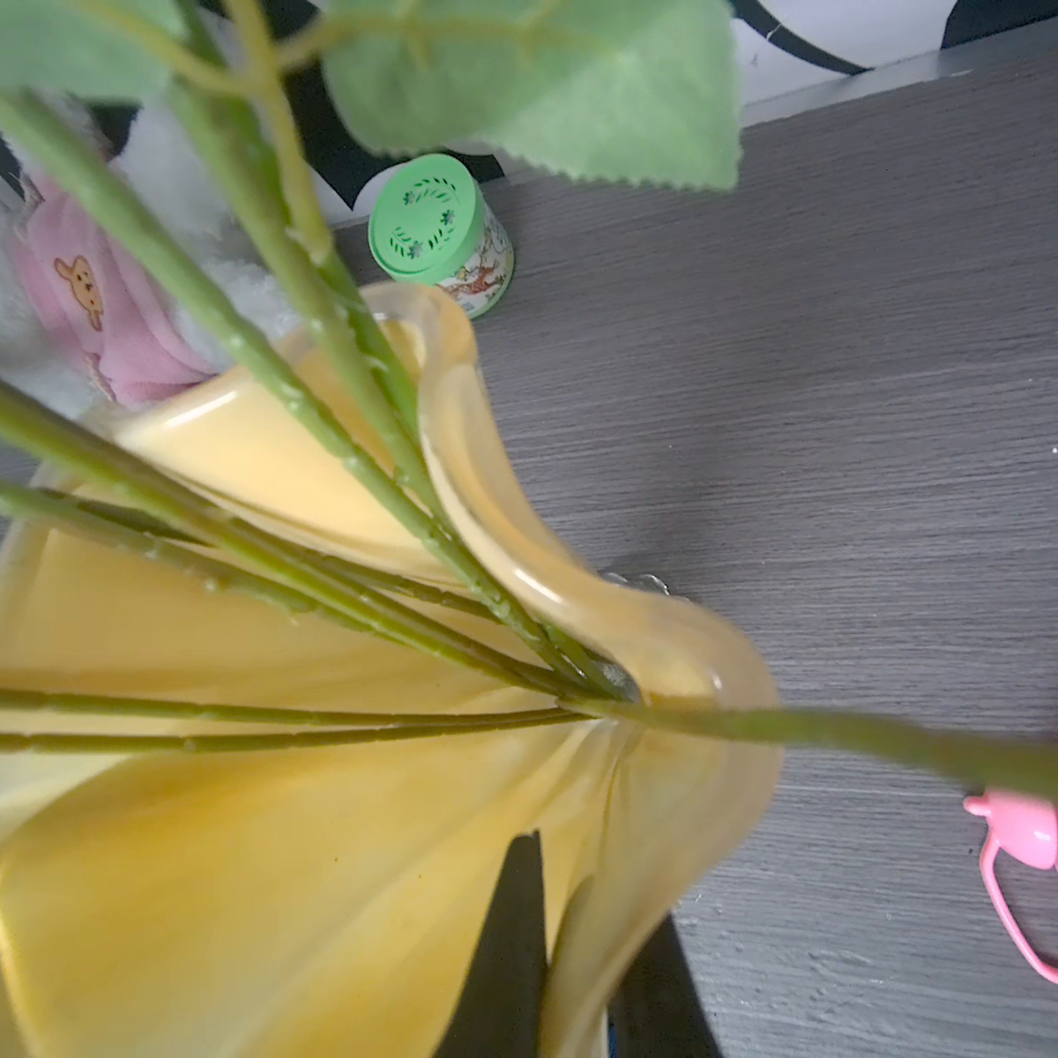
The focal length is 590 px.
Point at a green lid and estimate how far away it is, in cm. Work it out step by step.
Position in the image: (429, 211)
Edges: (381, 266), (471, 176)
Size in pixels = √((471 − 381)² + (266 − 176)²) = 127 px
True size ≈ 6.7 cm
Depth = focal length × true size / size in pixels = 590 × 6.7 / 127 = 31.1 cm
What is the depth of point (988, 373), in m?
0.275
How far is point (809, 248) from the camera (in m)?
0.313
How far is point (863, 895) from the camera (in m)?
0.254
